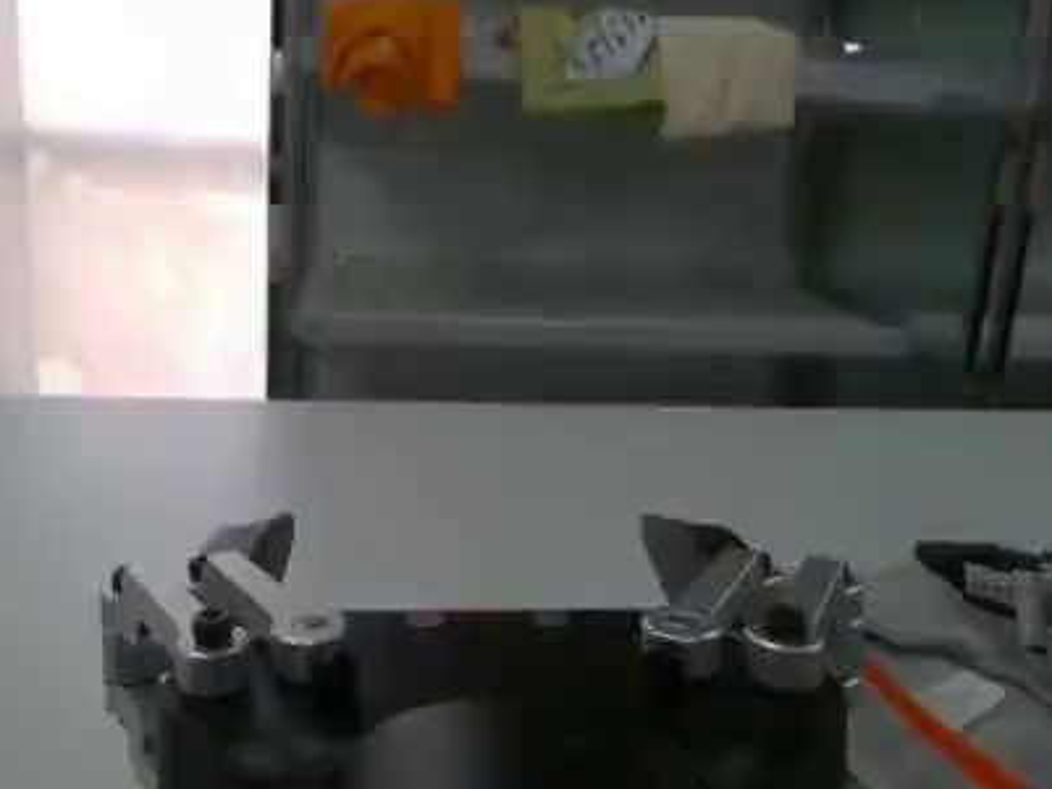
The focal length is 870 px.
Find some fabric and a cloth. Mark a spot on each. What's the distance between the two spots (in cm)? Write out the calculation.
Fabric: pixel (392, 32), depth ≈ 110.9 cm
Cloth: pixel (728, 56), depth ≈ 116.2 cm
Gap across the image ≈ 45.1 cm
Depth gap = 116.2 - 110.9 = 5.3 cm
Distance = √(gap across the image² + depth gap²) = √(45.1² + 5.3²) = 45.4 cm
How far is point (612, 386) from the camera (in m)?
1.617
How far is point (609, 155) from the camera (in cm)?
155.5
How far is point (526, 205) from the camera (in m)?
1.564
